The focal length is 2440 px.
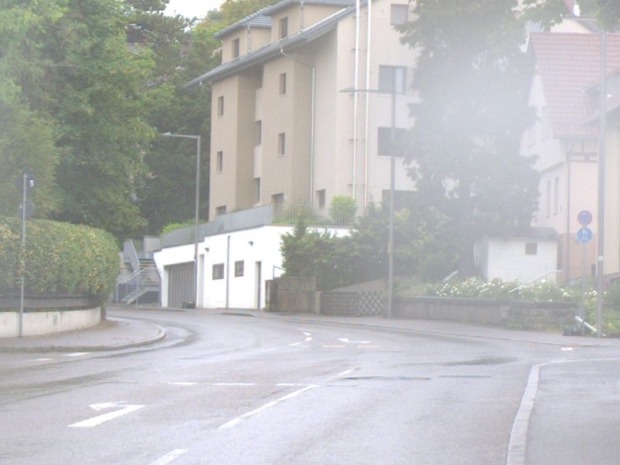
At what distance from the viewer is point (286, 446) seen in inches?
784

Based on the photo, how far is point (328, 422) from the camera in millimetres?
23135

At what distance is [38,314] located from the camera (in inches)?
1883

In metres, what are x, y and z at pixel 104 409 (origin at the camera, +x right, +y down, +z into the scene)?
(-2.14, 1.82, 25.27)

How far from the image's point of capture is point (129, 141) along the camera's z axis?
72560mm

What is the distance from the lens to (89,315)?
55391 millimetres

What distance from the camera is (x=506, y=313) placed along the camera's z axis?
251ft

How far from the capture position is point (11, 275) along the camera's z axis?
1816 inches

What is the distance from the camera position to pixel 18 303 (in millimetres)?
46863

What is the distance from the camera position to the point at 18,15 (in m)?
46.2
